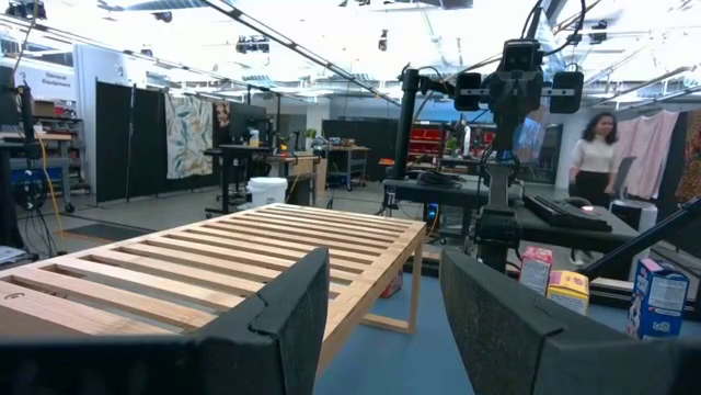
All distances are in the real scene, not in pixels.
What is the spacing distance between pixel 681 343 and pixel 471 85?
24.22 inches

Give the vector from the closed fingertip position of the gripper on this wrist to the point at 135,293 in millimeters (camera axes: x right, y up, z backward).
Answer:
(-154, -42, -123)

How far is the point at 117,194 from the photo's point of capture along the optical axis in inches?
163.04

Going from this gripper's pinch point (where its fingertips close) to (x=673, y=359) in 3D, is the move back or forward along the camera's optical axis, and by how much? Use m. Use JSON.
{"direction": "back", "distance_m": 0.073}

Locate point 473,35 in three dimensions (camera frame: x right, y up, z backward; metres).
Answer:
(1.420, 1.950, -4.173)

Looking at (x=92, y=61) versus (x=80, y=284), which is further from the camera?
(x=92, y=61)

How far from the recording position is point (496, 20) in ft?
13.157

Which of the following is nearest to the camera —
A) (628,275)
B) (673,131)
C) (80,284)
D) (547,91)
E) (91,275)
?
(80,284)

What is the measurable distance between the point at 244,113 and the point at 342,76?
134.4 centimetres

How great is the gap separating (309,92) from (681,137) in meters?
4.161

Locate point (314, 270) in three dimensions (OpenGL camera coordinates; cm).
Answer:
(-1.0, -1.7, -8.7)

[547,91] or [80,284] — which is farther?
[547,91]

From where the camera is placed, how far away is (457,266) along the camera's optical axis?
91mm

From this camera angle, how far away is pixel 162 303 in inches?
8.61

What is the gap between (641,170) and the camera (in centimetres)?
367.9

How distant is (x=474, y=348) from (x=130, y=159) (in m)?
4.980

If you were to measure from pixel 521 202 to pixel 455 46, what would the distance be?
353.6cm

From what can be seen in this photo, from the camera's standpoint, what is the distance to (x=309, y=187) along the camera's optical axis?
4.629 metres

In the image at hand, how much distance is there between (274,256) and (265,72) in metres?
4.760

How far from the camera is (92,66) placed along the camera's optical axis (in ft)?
13.380

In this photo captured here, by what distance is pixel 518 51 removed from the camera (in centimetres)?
57.2

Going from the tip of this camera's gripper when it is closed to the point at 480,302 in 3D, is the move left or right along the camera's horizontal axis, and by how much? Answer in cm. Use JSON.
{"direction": "right", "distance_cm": 1.8}

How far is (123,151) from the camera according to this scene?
4144mm

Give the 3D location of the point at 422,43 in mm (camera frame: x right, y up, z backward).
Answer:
(847, 1942, -4370)

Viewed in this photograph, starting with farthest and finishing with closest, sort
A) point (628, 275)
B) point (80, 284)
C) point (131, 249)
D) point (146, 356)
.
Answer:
1. point (628, 275)
2. point (131, 249)
3. point (80, 284)
4. point (146, 356)

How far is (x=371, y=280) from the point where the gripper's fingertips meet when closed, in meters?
0.178

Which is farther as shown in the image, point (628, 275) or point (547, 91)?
point (628, 275)
